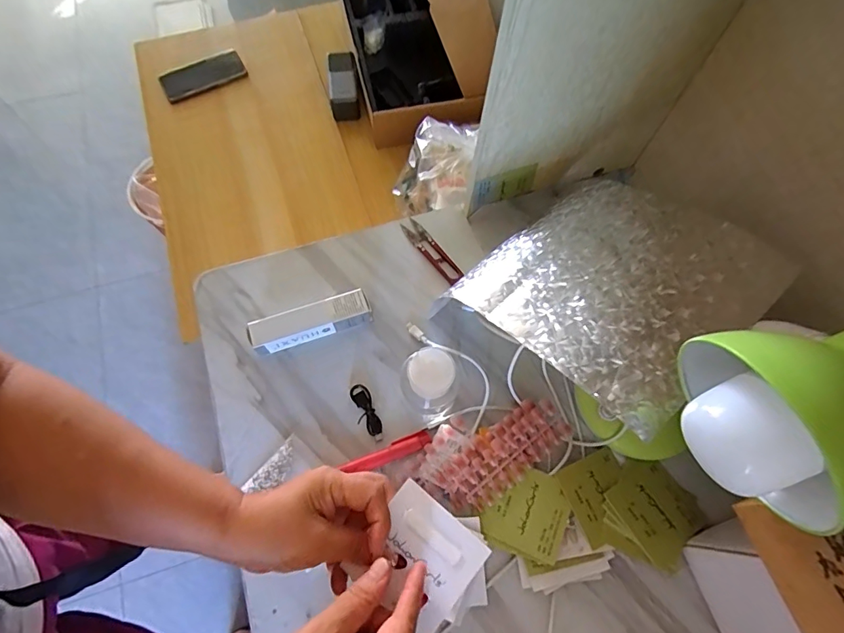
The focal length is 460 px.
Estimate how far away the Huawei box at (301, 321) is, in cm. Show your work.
Edges: (249, 342), (369, 304)
Actual span ≈ 14.8 cm
Apparent span = √((369 − 249)² + (342 − 304)²) = 126 px
Depth = focal length × actual span ÷ apparent span = 460 × 14.8 ÷ 126 = 54.0 cm
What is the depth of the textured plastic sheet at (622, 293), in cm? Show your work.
Edges: (481, 259), (683, 405)
Actual span ≈ 23.0 cm
Apparent span = √((683 − 481)² + (405 − 259)²) = 249 px
Depth = focal length × actual span ÷ apparent span = 460 × 23.0 ÷ 249 = 42.5 cm
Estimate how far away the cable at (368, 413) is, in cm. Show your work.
Edges: (355, 384), (377, 441)
Actual span ≈ 6.9 cm
Apparent span = √((377 − 355)² + (441 − 384)²) = 61 px
Depth = focal length × actual span ÷ apparent span = 460 × 6.9 ÷ 61 = 52.0 cm
